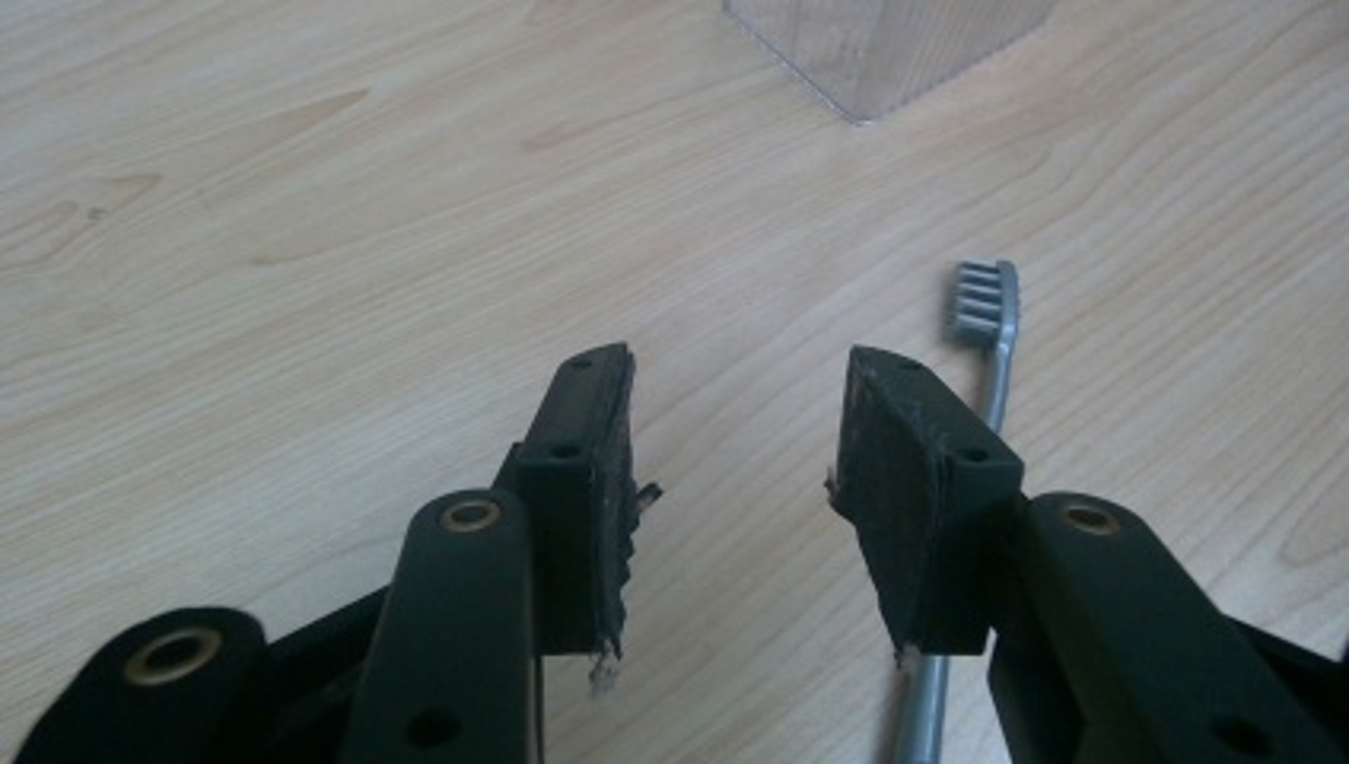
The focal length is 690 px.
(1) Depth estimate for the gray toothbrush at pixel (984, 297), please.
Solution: 194 mm.
